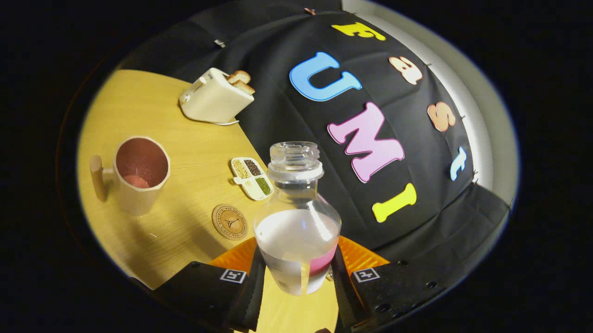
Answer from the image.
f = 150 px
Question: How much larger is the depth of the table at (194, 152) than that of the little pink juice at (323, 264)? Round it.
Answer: 23 cm

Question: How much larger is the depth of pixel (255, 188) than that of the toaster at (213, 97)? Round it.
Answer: 12 cm

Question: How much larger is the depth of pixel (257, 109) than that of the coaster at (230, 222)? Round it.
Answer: 38 cm

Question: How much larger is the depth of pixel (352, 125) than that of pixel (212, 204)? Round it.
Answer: 36 cm

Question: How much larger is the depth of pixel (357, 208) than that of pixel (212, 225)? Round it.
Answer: 49 cm

